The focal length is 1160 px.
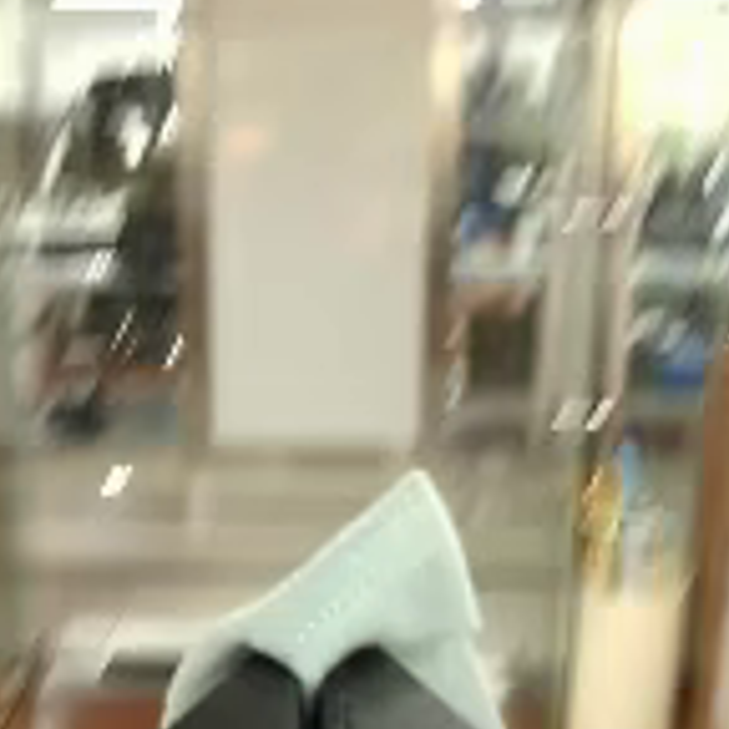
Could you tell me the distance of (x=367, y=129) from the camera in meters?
1.266

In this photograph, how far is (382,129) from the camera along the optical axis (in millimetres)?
1267

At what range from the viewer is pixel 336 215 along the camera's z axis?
126.6cm

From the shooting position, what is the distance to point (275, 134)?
4.144 feet

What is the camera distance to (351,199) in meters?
1.266

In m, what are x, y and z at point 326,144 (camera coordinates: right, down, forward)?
(-0.041, -0.237, 1.263)

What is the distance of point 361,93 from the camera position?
1264 millimetres

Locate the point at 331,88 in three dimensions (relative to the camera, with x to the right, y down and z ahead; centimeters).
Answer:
(-3.6, -29.5, 126.1)

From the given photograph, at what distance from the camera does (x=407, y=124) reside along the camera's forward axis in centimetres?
127.0

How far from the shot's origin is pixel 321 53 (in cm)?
125.8

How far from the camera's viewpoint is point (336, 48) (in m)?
1.259

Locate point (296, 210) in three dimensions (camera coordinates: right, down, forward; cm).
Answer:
(-7.4, -16.7, 126.5)
